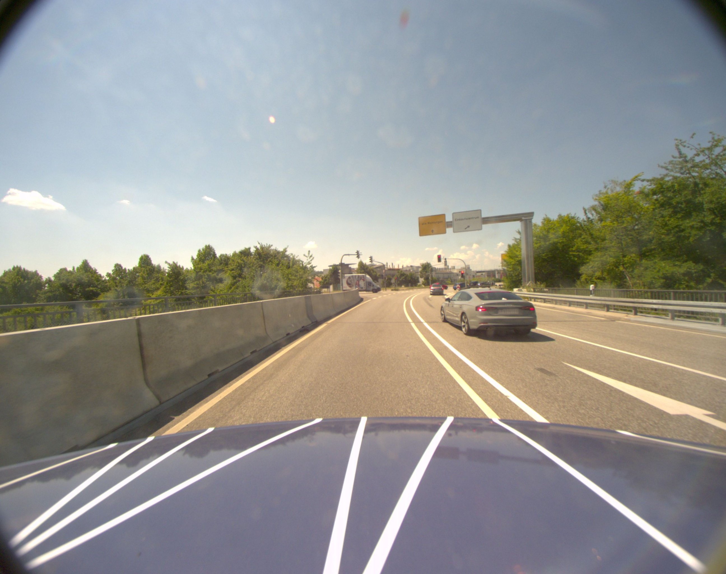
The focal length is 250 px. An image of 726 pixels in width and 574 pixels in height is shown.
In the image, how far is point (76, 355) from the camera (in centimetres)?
257

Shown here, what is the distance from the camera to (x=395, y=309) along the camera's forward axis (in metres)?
15.9

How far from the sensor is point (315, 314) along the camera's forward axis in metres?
11.3

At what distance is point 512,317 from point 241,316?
6101 millimetres

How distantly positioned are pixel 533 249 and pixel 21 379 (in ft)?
94.1

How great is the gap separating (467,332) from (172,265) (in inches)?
1513

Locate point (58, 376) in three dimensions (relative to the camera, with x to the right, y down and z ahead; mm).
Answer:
(-2878, 816, 2396)

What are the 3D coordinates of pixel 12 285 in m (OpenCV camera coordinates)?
(-55.20, -0.75, 39.98)

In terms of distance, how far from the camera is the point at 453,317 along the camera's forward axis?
29.2ft

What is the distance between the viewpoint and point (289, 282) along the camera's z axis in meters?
23.2

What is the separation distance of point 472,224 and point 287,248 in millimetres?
20333

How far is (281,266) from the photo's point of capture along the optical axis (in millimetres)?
25387

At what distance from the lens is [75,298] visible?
36.9 meters

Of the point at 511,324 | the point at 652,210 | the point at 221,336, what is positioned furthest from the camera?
the point at 652,210

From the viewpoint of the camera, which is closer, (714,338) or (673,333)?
(714,338)

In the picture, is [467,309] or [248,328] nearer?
[248,328]

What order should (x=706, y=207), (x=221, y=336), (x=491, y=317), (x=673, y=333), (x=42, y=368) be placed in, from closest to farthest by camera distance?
(x=42, y=368) → (x=221, y=336) → (x=491, y=317) → (x=673, y=333) → (x=706, y=207)

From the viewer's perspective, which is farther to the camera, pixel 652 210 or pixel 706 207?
pixel 652 210

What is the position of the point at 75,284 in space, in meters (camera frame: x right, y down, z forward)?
(-42.69, -0.76, 37.62)

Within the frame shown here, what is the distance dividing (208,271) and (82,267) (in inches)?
1019

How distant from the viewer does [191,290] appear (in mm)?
32195

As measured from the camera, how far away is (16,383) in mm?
2114

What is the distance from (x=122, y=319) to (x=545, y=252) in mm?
30382
